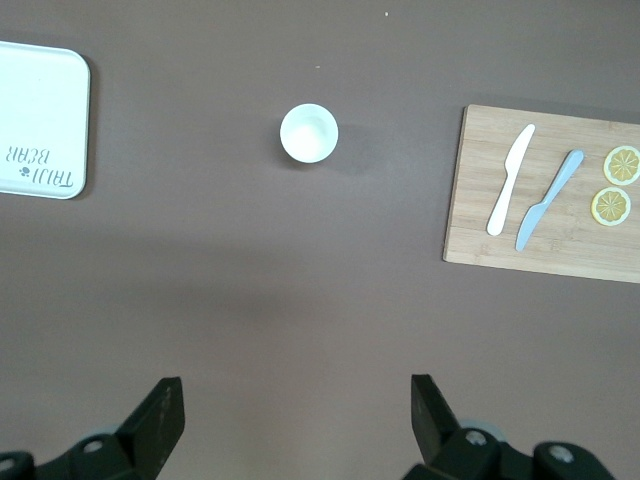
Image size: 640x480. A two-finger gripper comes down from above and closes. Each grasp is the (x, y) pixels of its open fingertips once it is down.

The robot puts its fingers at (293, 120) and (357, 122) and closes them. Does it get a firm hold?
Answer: No

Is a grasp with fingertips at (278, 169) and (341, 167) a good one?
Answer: No

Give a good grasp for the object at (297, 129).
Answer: [[280, 145], [341, 133]]

